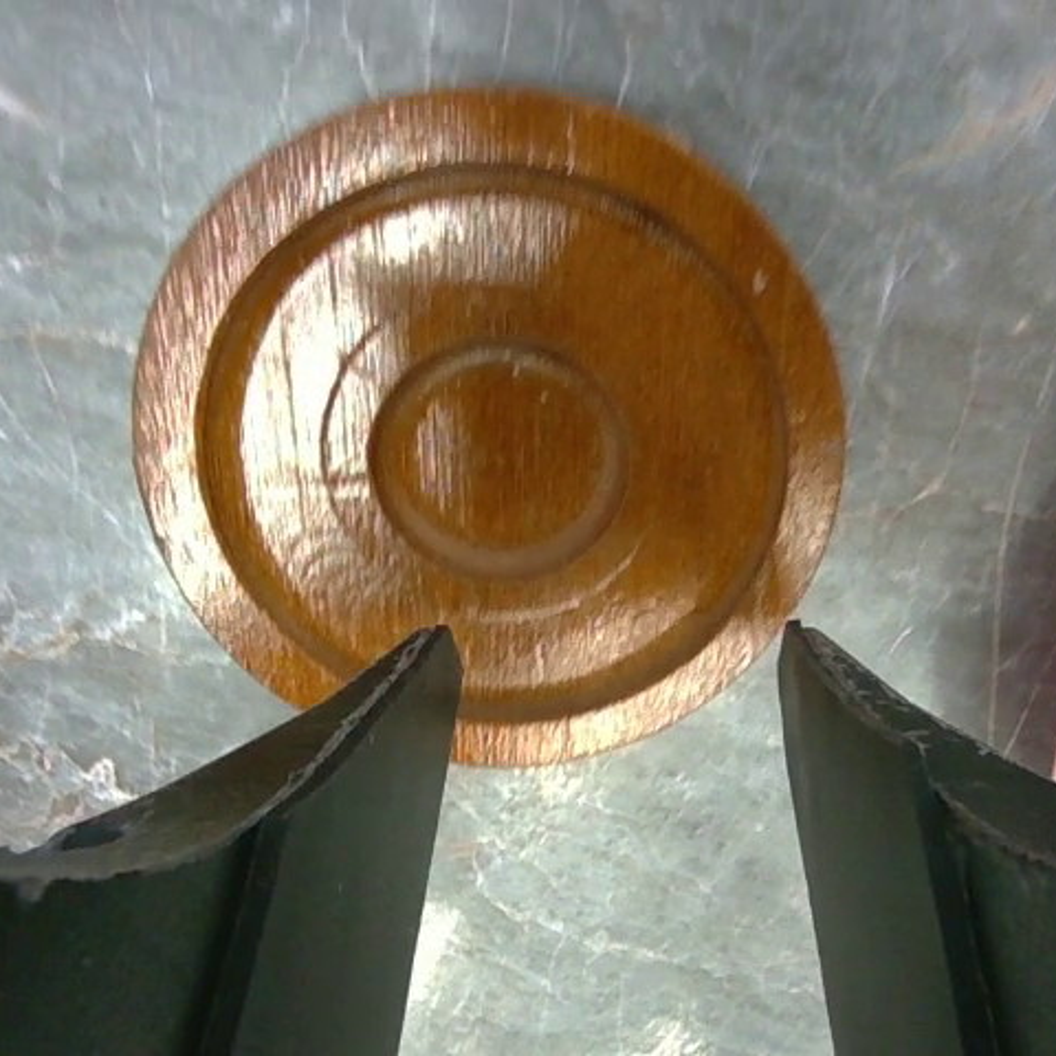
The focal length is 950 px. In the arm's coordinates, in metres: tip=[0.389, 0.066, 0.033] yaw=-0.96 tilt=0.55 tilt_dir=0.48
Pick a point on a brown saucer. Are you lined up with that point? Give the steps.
Brown saucer: at (491, 408)
Where the gripper would land: (610, 621)
Error right in the image ≈ -0.019 m
Error up in the image ≈ 0.036 m
Image right, in the arm's axes = (cos(yaw), sin(yaw)) = (cos(-0.96), sin(-0.96)) = (0.574, -0.819)
Image up, in the arm's axes = (-sin(yaw), cos(yaw)) = (0.819, 0.574)
Move = error right × image right + error up × image up = -0.019 × (0.574, -0.819) + 0.036 × (0.819, 0.574) = (0.019, 0.036) m
Target = tip + move = (0.389, 0.066) + (0.019, 0.036) = (0.408, 0.102) m
Length of the move = √(0.019² + 0.036²) = 0.041 m
Lined up (within 0.02 m)? 0.041 ≥ 0.02, so no
